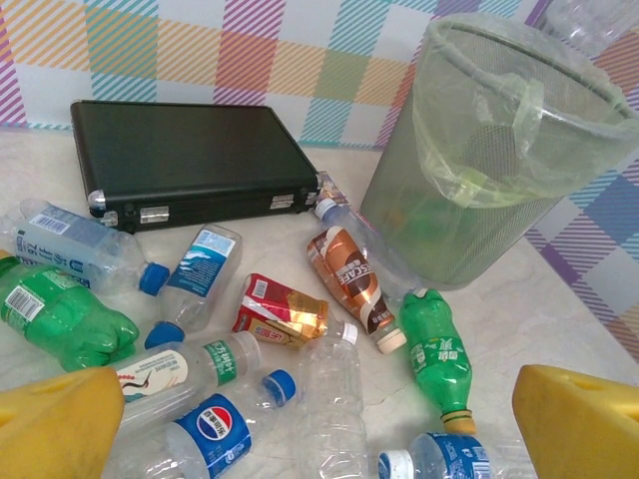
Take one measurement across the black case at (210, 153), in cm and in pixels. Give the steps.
Actual size ≈ 29.2 cm
Endpoints: (81, 170), (296, 143)
Size in the image = √((296 − 81)² + (170 − 143)²) = 217 px
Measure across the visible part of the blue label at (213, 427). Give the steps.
Actual size ≈ 4.9 cm
Endpoints: (199, 406), (235, 460)
Size in the image = √((235 − 199)² + (460 − 406)²) = 65 px
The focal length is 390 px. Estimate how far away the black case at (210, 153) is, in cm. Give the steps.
Depth = focal length × actual size ÷ size in the image = 390 × 29.2 ÷ 217 = 52.5 cm
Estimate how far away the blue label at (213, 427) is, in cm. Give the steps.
Depth = focal length × actual size ÷ size in the image = 390 × 4.9 ÷ 65 = 29.4 cm
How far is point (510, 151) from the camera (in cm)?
37.2
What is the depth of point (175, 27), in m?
0.54
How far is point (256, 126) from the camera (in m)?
0.60
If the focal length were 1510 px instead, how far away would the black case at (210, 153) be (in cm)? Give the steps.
Depth = focal length × actual size ÷ size in the image = 1510 × 29.2 ÷ 217 = 203.2 cm
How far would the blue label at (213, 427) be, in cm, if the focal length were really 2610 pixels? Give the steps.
Depth = focal length × actual size ÷ size in the image = 2610 × 4.9 ÷ 65 = 196.8 cm
